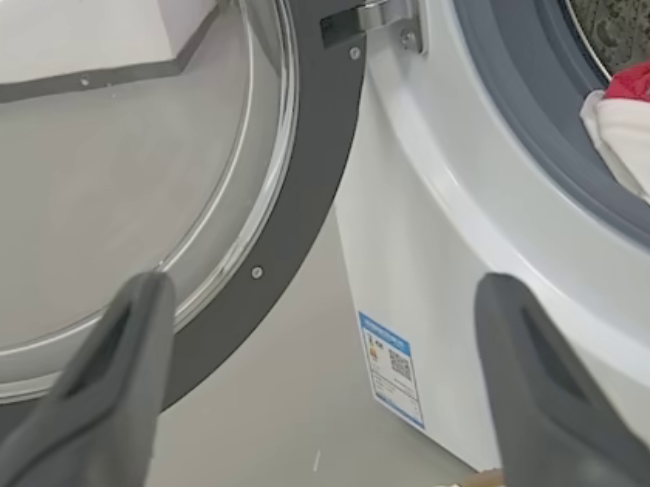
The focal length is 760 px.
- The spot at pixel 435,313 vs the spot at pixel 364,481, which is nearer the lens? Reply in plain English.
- The nearer one is the spot at pixel 435,313.
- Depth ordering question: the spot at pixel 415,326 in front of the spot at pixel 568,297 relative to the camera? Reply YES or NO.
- NO.
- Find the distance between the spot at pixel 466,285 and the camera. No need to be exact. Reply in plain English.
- 510 millimeters or so.
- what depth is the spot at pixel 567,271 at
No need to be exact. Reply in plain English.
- I'd say 452 millimeters.
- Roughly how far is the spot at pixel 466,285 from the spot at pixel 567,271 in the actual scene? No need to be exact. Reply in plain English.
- They're about 76 millimeters apart.
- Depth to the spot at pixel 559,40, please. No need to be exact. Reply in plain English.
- About 439 millimeters from the camera.
